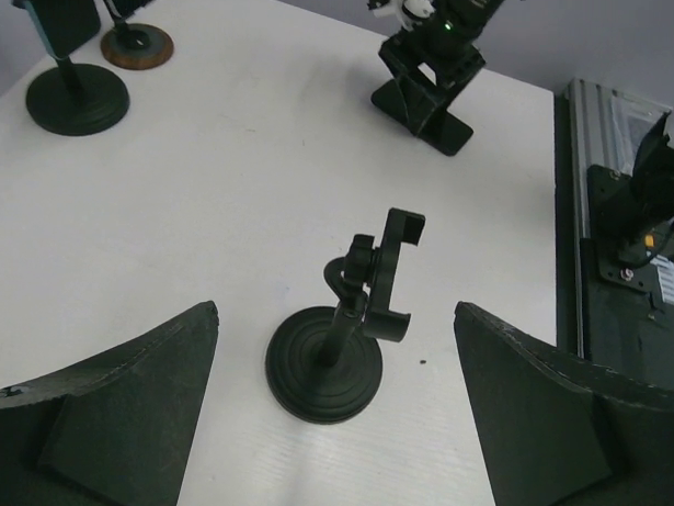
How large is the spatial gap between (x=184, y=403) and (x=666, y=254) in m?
0.66

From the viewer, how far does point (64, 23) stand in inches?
16.05

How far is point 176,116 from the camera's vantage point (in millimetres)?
544

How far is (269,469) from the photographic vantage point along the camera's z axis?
36.2 cm

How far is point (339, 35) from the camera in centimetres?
68.6

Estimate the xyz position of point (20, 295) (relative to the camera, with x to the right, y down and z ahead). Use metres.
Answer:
(-0.297, 0.040, 0.400)

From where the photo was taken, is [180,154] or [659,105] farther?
[659,105]

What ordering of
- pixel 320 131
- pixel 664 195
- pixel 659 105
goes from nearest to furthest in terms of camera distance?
pixel 664 195
pixel 320 131
pixel 659 105

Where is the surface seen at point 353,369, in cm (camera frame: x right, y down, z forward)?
(1.6, 11.0, 40.5)

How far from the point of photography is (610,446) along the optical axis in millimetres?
63

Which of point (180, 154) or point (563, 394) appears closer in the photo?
point (563, 394)

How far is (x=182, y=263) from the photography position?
1.459 ft

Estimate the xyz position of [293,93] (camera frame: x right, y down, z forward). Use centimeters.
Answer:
(-6.1, -22.0, 60.1)

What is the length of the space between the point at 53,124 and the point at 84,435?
539mm

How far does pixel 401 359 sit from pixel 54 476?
1.280 feet

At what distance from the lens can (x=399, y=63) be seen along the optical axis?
0.52 m

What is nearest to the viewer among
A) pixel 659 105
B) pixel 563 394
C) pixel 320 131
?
pixel 563 394

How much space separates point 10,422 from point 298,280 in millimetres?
401

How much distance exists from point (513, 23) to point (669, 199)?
0.39 metres

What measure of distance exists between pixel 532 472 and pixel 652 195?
1.663ft

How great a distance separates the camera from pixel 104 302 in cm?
41.0

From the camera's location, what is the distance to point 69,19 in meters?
0.41
